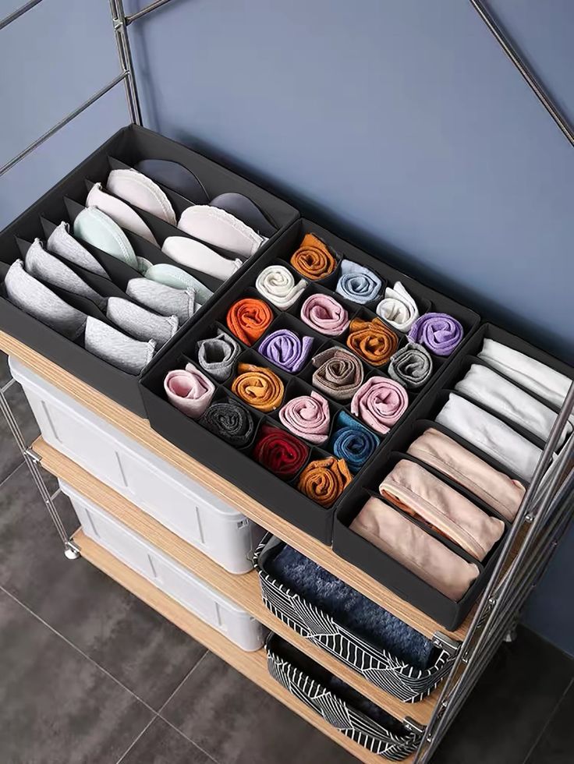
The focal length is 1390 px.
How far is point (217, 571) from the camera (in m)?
1.886
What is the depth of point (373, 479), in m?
1.557
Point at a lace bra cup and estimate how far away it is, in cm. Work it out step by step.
Position in the image: (220, 229)
Edges: (182, 213), (260, 245)
Size in the image = √((260 - 182)² + (245 - 213)²) = 84 px
True size ≈ 10.5 cm
Depth = focal length · true size / size in the image = 1390 · 10.5 / 84 = 173.8 cm
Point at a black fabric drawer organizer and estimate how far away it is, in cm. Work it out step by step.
Position in the image: (293, 383)
Edges: (202, 462), (382, 263)
Size in the image = √((382 - 202)² + (462 - 263)²) = 268 px
True size ≈ 31.3 cm
Depth = focal length · true size / size in the image = 1390 · 31.3 / 268 = 162.3 cm
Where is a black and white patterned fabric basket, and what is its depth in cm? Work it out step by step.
Position in the image: (346, 640)
Edges: (254, 564), (429, 693)
Size in the image = √((429 - 254)² + (693 - 564)²) = 217 px
True size ≈ 26.8 cm
Depth = focal length · true size / size in the image = 1390 · 26.8 / 217 = 171.7 cm
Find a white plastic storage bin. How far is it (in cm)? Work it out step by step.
Position in the image: (139, 475)
Edges: (11, 369), (252, 557)
Size in the image = √((252 - 11)² + (557 - 369)²) = 306 px
True size ≈ 40.4 cm
Depth = focal length · true size / size in the image = 1390 · 40.4 / 306 = 183.5 cm
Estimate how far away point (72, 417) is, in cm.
183.8
